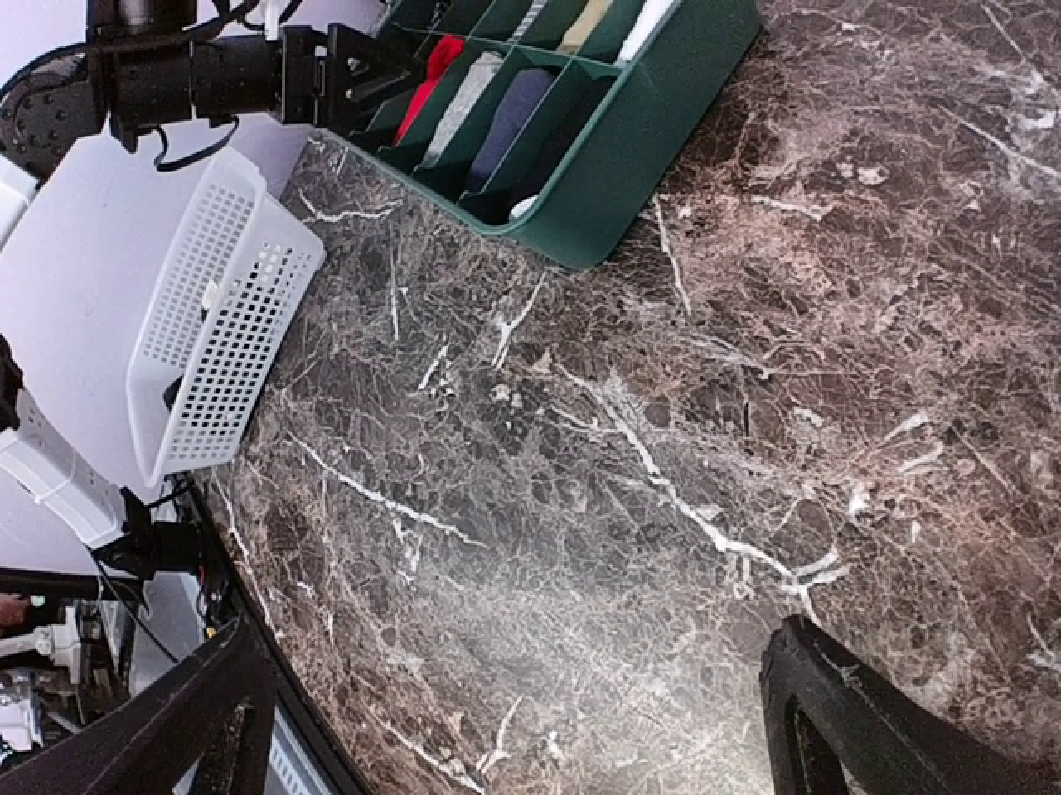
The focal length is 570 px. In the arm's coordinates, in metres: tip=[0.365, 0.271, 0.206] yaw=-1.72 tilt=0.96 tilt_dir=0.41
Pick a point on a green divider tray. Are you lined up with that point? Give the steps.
Green divider tray: at (660, 95)
Where the gripper would land, going straight down: (762, 607)
Error right in the picture ≈ 0.003 m
Error up in the picture ≈ 0.253 m
Picture right, in the arm's axes = (cos(yaw), sin(yaw)) = (cos(-1.72), sin(-1.72)) = (-0.149, -0.989)
Picture up, in the arm's axes = (-sin(yaw), cos(yaw)) = (0.989, -0.149)
Move = error right * picture right + error up * picture up = 0.003 * (-0.149, -0.989) + 0.253 * (0.989, -0.149) = (0.250, -0.041) m
Target = tip + move = (0.365, 0.271) + (0.250, -0.041) = (0.615, 0.230) m
Length of the move = sqrt(0.250^2 + (-0.041)^2) = 0.253 m
Lined up (within 0.02 m)? 0.253 >= 0.02, so no
